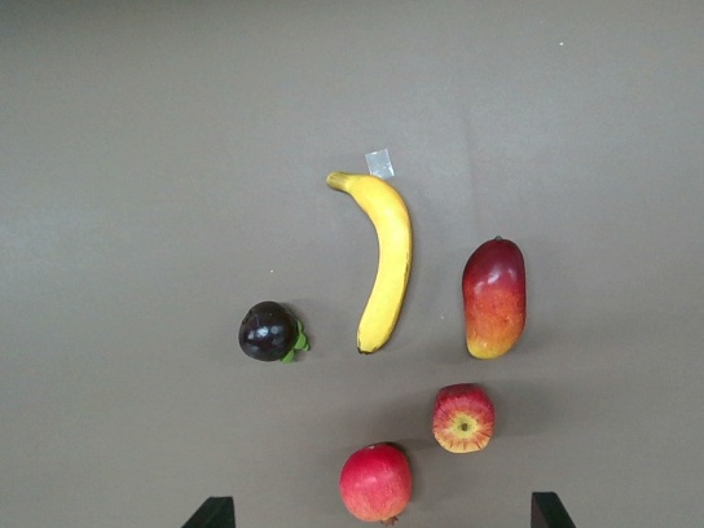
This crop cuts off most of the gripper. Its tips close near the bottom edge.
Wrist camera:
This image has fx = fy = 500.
<question>Is the gripper's aim off the banana at (394, 258) by no more than 4 cm? Return JSON.</question>
<answer>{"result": false}</answer>
<question>The fruit at (375, 484) on the left side of the tool? Return JSON.</question>
<answer>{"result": true}</answer>
<question>You're trying to reach the apple at (463, 419). Move left or right? Return JSON.</question>
<answer>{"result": "right"}</answer>
<question>What's the camera depth reading for the apple at (463, 419) in centimetres? Return JSON.</question>
<answer>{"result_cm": 49.7}</answer>
